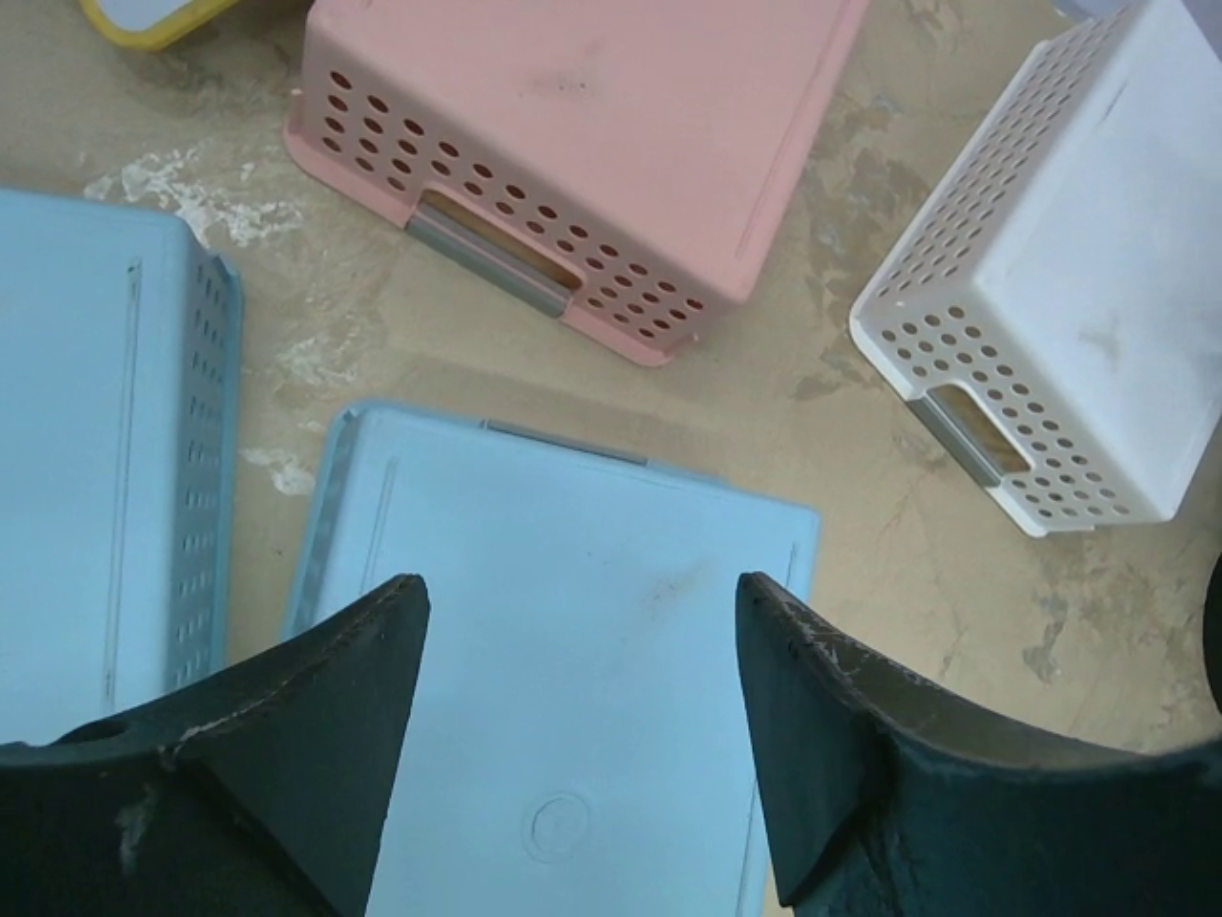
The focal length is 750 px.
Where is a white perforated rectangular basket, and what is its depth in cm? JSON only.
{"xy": [1041, 314], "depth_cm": 37.7}
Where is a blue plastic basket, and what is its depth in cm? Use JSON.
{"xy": [121, 316], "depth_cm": 22.1}
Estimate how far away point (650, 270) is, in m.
0.311
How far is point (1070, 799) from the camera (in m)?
0.045
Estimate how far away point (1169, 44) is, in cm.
43.2
